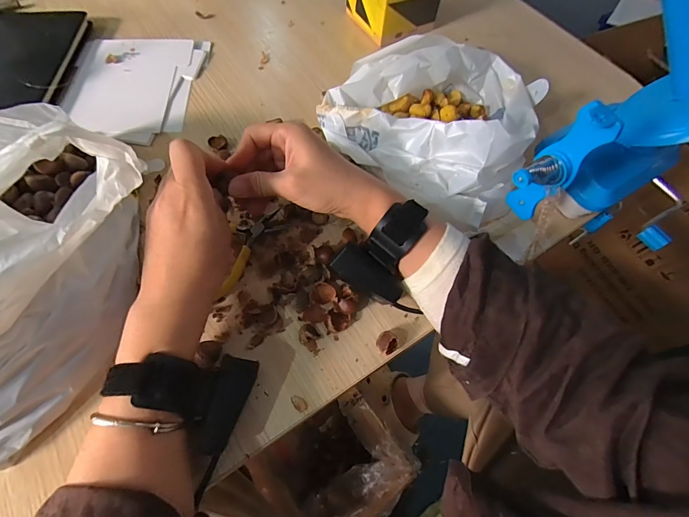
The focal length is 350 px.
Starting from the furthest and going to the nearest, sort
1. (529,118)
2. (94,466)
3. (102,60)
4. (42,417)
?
(102,60), (529,118), (42,417), (94,466)

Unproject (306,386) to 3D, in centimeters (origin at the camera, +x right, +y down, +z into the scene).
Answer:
(-3.3, 11.3, 31.3)

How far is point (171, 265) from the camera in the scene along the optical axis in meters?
0.27

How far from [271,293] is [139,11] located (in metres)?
0.53

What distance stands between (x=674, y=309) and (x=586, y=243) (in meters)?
0.25

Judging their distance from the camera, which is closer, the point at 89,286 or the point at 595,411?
the point at 595,411

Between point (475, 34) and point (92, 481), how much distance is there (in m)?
0.69

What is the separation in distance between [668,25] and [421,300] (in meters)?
0.32

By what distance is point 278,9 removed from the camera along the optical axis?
0.57 meters

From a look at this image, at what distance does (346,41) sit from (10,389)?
572 millimetres

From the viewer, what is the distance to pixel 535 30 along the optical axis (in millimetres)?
572

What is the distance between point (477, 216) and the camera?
367 millimetres

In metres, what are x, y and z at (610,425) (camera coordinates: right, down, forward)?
(0.168, 0.106, 0.225)

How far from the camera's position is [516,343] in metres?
0.28

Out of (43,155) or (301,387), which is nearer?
(43,155)

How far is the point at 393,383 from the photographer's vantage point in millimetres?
863

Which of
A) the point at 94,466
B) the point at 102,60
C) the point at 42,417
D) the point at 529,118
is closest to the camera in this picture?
the point at 94,466

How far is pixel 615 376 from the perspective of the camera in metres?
0.24

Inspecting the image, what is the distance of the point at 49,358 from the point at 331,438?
73.1 cm

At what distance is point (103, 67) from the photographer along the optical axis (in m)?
0.48

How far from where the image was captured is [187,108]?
46.1cm

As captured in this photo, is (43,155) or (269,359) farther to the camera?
(269,359)

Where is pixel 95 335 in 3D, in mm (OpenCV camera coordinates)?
(-208, 64, 296)
